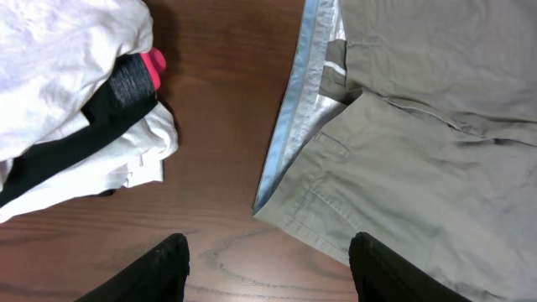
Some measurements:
<question>What's the forward offset of the white garment at (126,164) from the fingertips along the tool axis? (in centimeters)</question>
<answer>18.6</answer>
<question>What's the forward offset of the cloth at (122,101) from the fingertips along the tool axis? (in centimeters)</question>
<answer>18.5</answer>
<question>Tell me which way, left or right, the TCP should go for the cloth at (122,101).</question>
<answer>left</answer>
